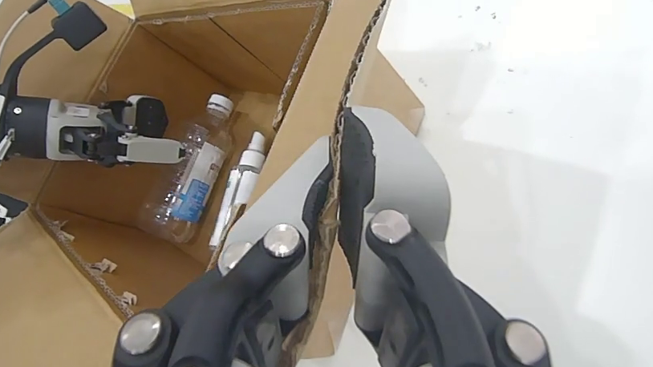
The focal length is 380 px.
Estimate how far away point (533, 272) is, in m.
0.234
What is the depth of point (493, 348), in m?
0.064
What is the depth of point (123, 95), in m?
0.423
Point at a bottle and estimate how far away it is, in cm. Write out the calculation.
Pixel: (182, 207)
Endpoints: (162, 237), (230, 100)
Size in pixels = √((230 - 162)² + (237 - 100)²) = 153 px
Physical size ≈ 17.1 cm
Depth = focal length · physical size / size in pixels = 380 · 17.1 / 153 = 42.5 cm
